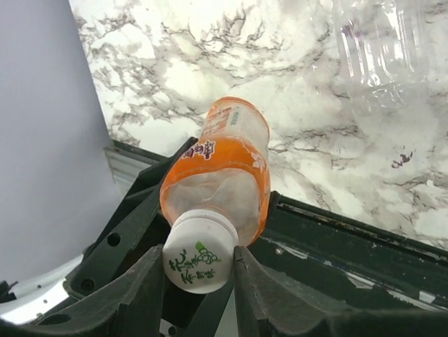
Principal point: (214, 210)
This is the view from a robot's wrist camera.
What are the coordinates, in m, of the bottle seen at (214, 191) in a camera-centered frame with axes x right, y down, z forward? Answer: (0.000, -0.009, 0.167)
